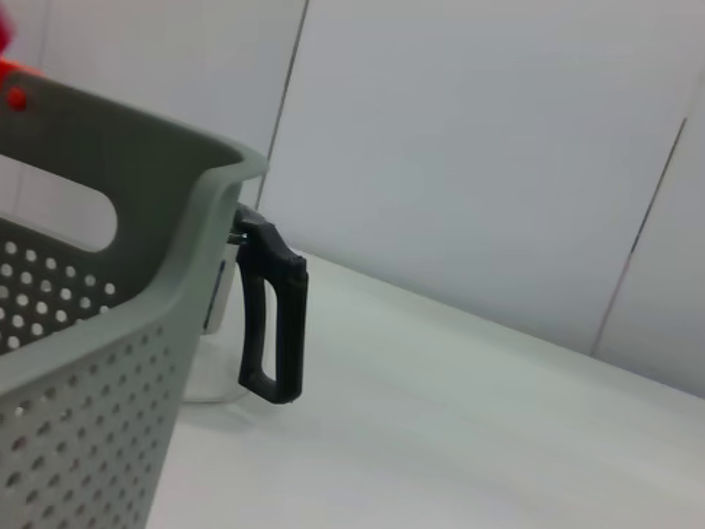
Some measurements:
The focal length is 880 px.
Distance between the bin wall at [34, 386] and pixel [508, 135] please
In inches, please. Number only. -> 28.4
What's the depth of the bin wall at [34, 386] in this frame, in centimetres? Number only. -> 21.0
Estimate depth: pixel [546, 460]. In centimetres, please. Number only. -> 61.4
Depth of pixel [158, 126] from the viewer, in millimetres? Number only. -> 346
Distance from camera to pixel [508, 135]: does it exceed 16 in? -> yes
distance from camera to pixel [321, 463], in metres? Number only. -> 0.520
